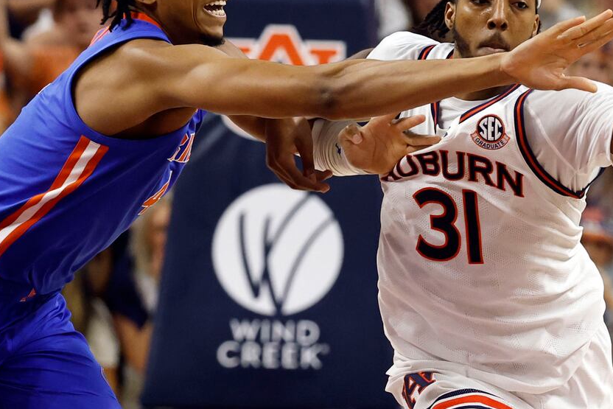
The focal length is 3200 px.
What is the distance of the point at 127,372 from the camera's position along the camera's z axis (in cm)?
1530

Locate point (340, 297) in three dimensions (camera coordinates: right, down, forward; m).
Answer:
(0.13, 0.35, 12.06)

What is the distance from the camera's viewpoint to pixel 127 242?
15788mm

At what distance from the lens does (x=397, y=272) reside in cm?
935

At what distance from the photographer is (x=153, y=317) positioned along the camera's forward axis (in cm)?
1263

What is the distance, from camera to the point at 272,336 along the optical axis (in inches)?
474

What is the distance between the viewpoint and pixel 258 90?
7465 millimetres

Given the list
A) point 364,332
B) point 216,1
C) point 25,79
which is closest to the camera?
point 216,1

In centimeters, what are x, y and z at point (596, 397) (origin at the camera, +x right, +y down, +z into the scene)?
(85, 57, 943)

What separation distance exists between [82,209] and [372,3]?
14.0 feet

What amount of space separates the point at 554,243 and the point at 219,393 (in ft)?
10.2

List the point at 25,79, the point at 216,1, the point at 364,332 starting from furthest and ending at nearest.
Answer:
1. the point at 25,79
2. the point at 364,332
3. the point at 216,1

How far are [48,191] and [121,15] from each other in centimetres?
53

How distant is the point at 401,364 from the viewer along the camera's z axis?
946 cm

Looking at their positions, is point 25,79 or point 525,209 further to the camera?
point 25,79

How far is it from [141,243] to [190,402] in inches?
140

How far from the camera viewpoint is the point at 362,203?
39.9 feet

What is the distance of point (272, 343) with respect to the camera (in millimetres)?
12020

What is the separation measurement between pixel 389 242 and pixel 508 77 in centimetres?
224

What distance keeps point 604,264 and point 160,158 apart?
25.7 feet

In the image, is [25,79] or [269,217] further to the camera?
[25,79]

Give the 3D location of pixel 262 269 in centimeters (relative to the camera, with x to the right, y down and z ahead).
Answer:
(-17, 24, 1209)
